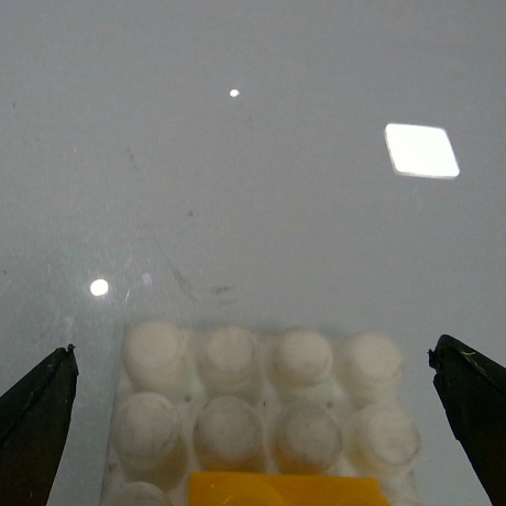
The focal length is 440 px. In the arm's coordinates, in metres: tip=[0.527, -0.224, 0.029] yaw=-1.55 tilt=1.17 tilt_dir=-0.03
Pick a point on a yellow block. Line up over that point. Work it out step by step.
Yellow block: pixel (211, 488)
Going straight down, the gripper lands at: (202, 423)
Gap right in the picture ~ 0.000 m
Gap up in the picture ~ -0.024 m
Picture right, in the arm's axes = (cos(yaw), sin(yaw)) = (cos(-1.55), sin(-1.55)) = (0.021, -1.000)
Picture up, in the arm's axes = (-sin(yaw), cos(yaw)) = (1.000, 0.021)
Move = gap right * picture right + gap up * picture up = 0.000 * (0.021, -1.000) + (-0.024) * (1.000, 0.021) = (-0.024, -0.001) m
New position = tip + move = (0.527, -0.224) + (-0.024, -0.001) = (0.503, -0.225) m
Distance to move = sqrt((-0.024)**2 + (-0.001)**2) = 0.024 m
Already lined up (within 0.02 m)? 0.024 >= 0.02, so no
